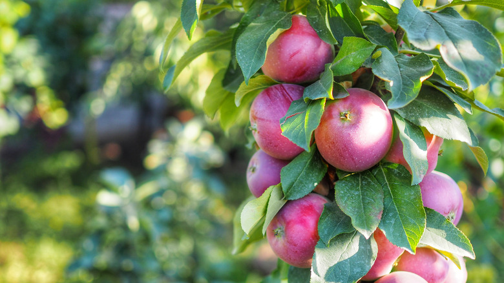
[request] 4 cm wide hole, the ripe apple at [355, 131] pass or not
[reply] No
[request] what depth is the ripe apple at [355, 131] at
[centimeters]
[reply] 47 cm
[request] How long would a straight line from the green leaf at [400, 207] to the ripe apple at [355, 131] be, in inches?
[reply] 3 in
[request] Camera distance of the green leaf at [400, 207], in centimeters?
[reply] 46 cm
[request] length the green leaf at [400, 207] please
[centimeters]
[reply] 8 cm
